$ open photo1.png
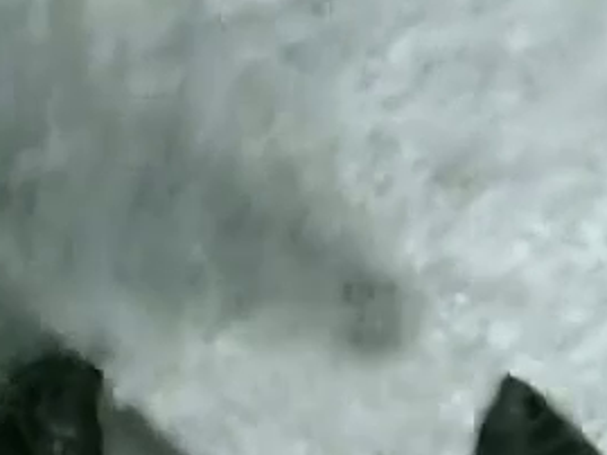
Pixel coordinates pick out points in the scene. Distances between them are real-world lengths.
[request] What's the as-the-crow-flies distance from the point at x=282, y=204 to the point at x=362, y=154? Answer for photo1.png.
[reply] 1.1 centimetres or so.
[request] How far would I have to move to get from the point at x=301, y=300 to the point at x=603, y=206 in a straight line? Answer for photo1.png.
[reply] It's about 3.9 centimetres.
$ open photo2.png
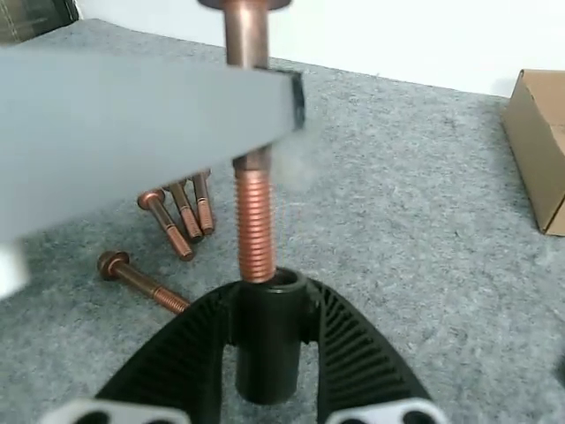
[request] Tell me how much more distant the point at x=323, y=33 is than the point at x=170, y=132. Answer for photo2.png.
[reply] Estimated 41.5 centimetres.
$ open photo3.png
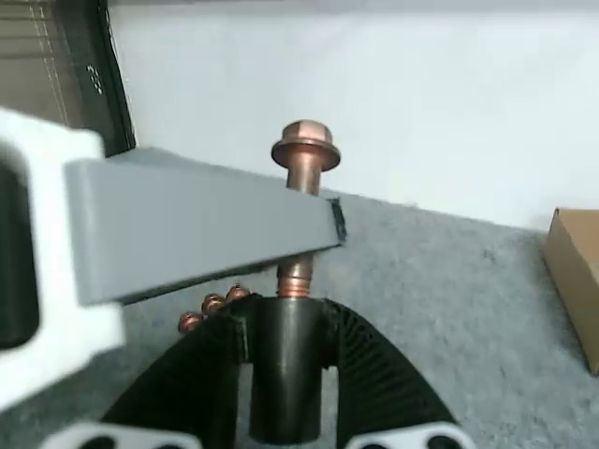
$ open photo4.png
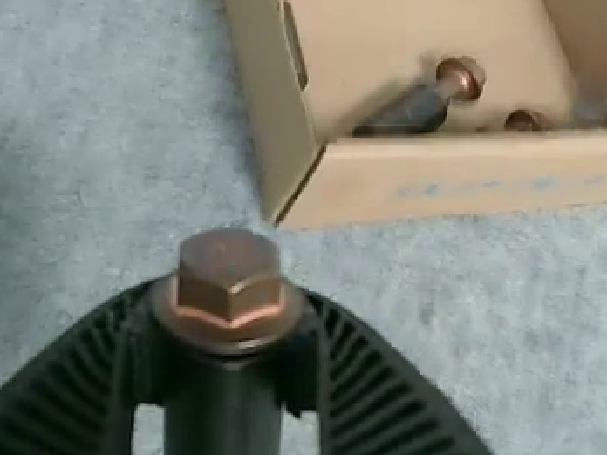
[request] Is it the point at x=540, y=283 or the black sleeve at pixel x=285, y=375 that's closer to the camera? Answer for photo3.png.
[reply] It's the black sleeve at pixel x=285, y=375.
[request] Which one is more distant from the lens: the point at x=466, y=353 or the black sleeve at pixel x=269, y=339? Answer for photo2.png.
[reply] Farther: the point at x=466, y=353
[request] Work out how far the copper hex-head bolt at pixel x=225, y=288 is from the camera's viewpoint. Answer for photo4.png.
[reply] The depth is 10.8 centimetres.
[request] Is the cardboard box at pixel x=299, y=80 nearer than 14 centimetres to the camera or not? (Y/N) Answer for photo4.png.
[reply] N
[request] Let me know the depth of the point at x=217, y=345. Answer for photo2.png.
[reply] 9.3 centimetres.
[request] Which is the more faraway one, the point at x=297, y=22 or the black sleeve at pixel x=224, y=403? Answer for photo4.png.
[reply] The point at x=297, y=22, I'd say.
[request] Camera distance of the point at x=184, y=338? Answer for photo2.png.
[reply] The camera is 9.1 centimetres from the point at x=184, y=338.
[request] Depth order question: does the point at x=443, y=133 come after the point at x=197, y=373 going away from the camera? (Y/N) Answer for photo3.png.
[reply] Y
